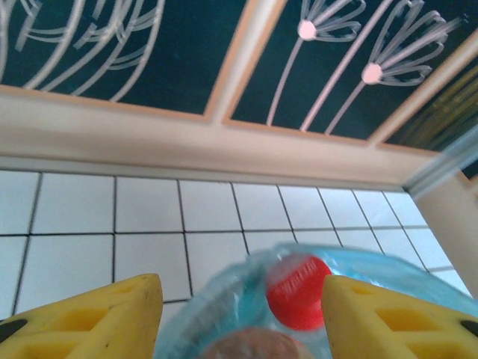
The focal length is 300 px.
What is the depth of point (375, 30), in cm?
39.6
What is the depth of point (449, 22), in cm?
41.0
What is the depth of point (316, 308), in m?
0.118
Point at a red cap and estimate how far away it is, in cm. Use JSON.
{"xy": [299, 293], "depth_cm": 12.0}
